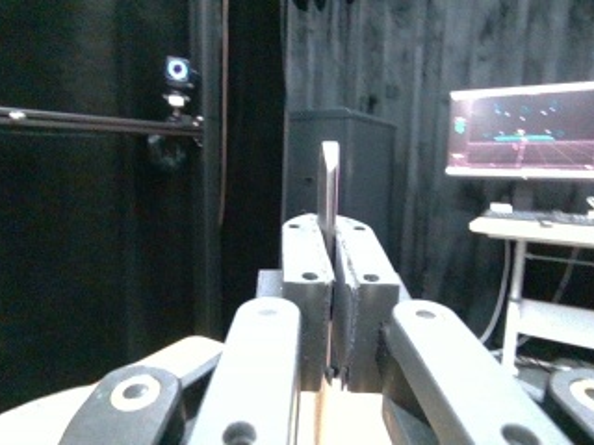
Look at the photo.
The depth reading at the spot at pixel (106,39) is 1.3 m.
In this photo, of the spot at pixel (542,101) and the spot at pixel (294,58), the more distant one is the spot at pixel (294,58).
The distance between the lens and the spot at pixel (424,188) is 2.0 m.
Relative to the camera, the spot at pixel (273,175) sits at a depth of 1.5 m.
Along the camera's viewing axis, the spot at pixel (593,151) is 1.5 m out.
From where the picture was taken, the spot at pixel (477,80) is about 1.9 m away.
